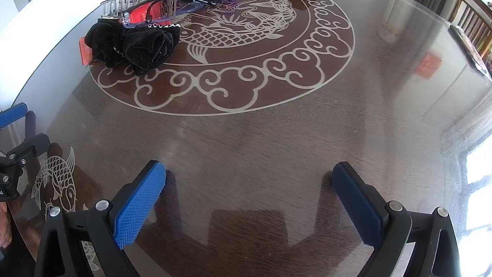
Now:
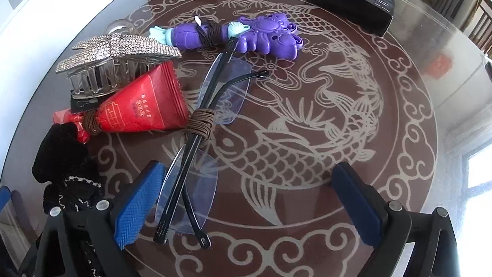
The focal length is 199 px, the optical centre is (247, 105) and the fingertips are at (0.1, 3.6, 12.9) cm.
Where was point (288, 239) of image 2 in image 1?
[211, 71]
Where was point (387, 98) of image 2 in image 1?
[300, 15]
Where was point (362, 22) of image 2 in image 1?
out of view
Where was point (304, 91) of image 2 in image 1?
[235, 12]
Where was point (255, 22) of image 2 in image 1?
out of view
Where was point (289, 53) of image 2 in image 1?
out of view
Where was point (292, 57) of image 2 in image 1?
out of view
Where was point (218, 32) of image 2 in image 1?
out of view
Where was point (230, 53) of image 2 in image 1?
out of view
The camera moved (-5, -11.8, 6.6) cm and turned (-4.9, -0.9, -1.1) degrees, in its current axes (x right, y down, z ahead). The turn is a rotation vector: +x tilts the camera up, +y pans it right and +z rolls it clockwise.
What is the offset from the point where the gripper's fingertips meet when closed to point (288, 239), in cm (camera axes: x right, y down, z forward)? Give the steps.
Same point in image 1: (211, 71)
Lens distortion: too large to triangulate
Depth ≈ 9.2 cm
Right of the camera ≈ 2.3 cm
Down from the camera ≈ 7.5 cm
Offset = (right, down, depth) - fingertips = (2.3, 7.5, 9.2) - (0.1, 3.6, 12.9) = (2.2, 3.9, -3.7) cm
Would the fingertips close on that exact spot? no
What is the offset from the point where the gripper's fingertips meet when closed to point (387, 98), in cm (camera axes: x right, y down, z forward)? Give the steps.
Same point in image 1: (300, 15)
Lens distortion: too large to triangulate
Depth ≈ 13.8 cm
Right of the camera ≈ 11.9 cm
Down from the camera ≈ -0.6 cm
Offset = (right, down, depth) - fingertips = (11.9, -0.6, 13.8) - (0.1, 3.6, 12.9) = (11.8, -4.2, 0.9) cm
Would the fingertips close on that exact spot? no
